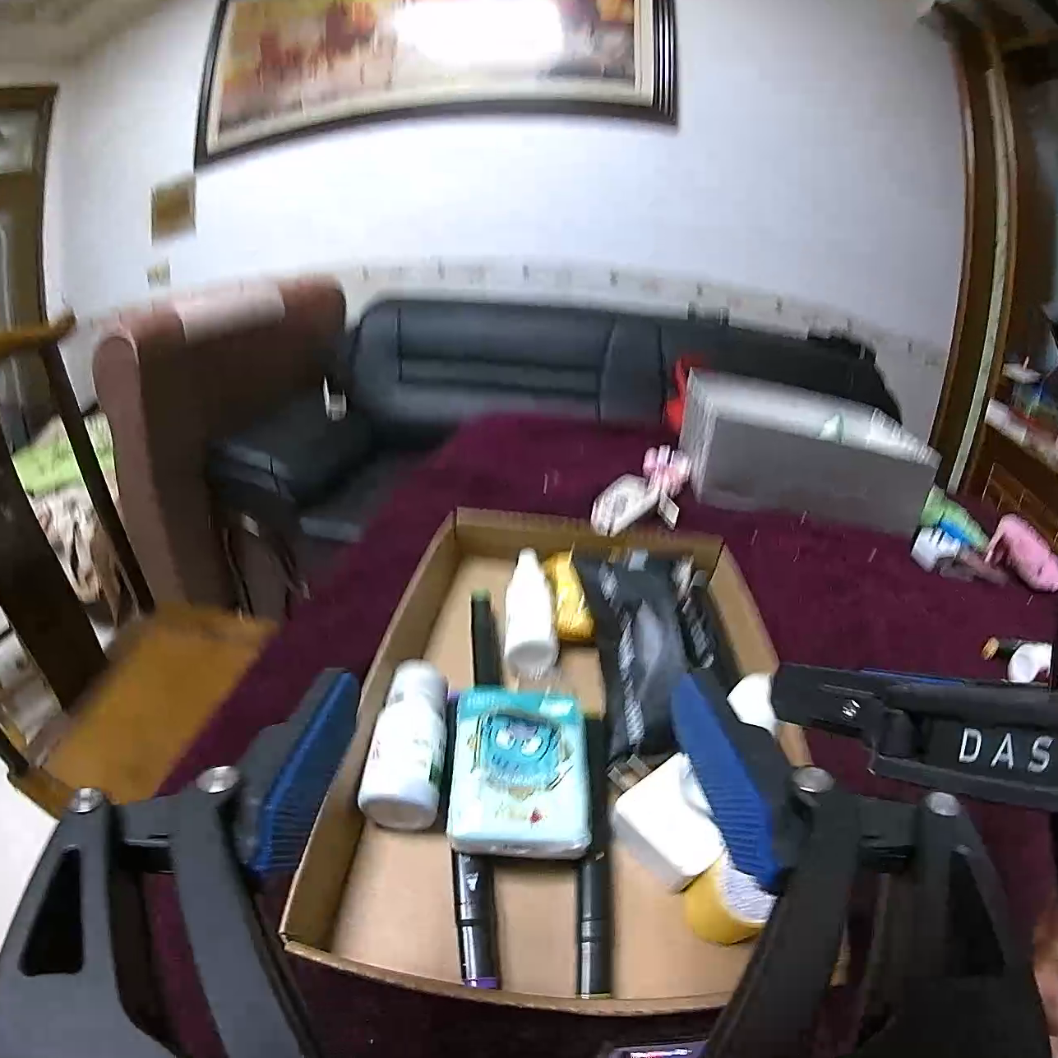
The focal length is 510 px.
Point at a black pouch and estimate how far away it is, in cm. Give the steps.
Position in the image: (630, 596)
Endpoints: (601, 660), (682, 647)
Span in the image = √((682 - 601)² + (660 - 647)²) = 82 px
Physical span ≈ 4.1 cm
Distance = focal length × physical span / span in the image = 510 × 4.1 / 82 = 25.5 cm
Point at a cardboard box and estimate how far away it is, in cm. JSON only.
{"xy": [369, 907], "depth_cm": 15.5}
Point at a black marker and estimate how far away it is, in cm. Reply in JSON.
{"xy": [474, 881], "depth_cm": 15.7}
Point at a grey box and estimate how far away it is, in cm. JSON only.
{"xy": [762, 443], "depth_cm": 43.9}
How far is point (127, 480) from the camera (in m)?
0.946
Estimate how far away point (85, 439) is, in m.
0.513
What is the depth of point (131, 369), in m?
0.803
